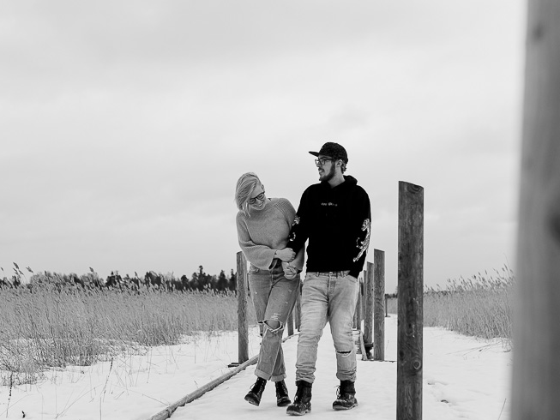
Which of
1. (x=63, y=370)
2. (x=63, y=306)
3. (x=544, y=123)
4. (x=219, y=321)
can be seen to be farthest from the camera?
(x=219, y=321)

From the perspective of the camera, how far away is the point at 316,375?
8455 millimetres

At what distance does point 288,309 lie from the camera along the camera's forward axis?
234 inches

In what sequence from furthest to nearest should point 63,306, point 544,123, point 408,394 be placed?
point 63,306
point 408,394
point 544,123

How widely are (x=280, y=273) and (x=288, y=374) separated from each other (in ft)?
11.1

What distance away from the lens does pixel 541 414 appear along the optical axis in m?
1.29

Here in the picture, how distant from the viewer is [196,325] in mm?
15656

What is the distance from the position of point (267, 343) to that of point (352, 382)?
80cm

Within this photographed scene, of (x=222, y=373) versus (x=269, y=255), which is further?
(x=222, y=373)

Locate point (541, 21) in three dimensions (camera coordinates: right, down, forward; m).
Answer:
(0.51, -0.37, 1.35)

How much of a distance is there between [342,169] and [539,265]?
14.6ft

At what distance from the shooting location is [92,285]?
44.7ft

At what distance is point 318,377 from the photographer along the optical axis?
8.30 m

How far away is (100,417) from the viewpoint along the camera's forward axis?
17.7 feet

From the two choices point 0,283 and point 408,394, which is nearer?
point 408,394

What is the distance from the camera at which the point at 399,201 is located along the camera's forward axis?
4.77 meters

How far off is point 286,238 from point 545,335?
4.59m

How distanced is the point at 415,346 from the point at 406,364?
0.44 feet

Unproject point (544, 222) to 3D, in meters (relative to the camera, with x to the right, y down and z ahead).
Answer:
(0.51, 0.02, 1.32)

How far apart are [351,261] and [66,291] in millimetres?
8299

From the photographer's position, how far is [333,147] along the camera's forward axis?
566 centimetres

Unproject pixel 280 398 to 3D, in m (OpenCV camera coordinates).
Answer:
(0.00, 1.67, 5.98)
